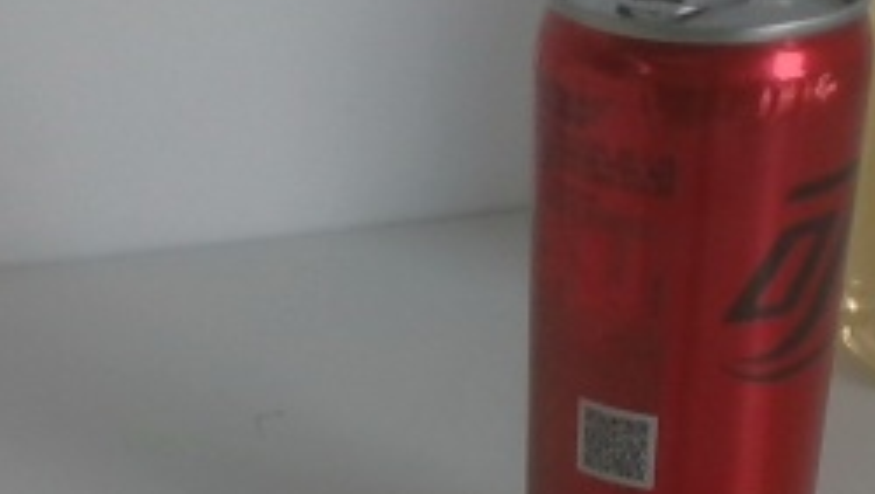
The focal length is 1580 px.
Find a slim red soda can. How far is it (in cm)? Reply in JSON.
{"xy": [701, 54], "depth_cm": 24.6}
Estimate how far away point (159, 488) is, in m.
0.428
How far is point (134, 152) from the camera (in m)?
0.539
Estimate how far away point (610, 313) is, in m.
0.275
